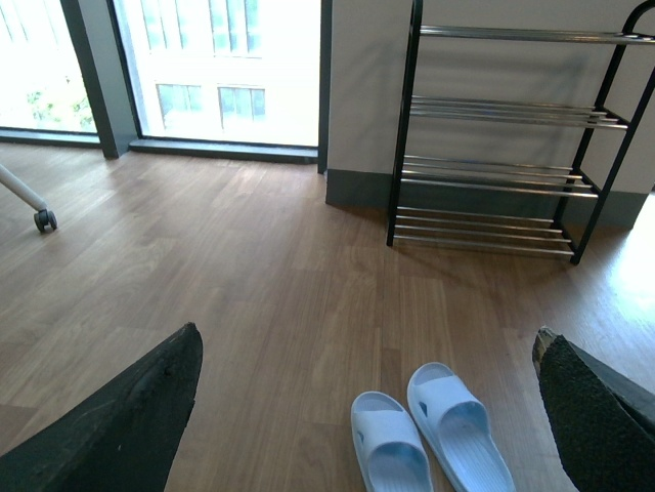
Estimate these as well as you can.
point column 162, row 132 camera range	79.1 inches.
deeper of point column 611, row 300 and point column 301, row 163	Point column 301, row 163.
farther of point column 265, row 222 and point column 214, row 372	Point column 265, row 222.
point column 598, row 134 camera depth	44.0 inches.
point column 535, row 267 depth from viewpoint	39.3 inches.
measured distance point column 598, row 134 to point column 214, row 372	45.6 inches.
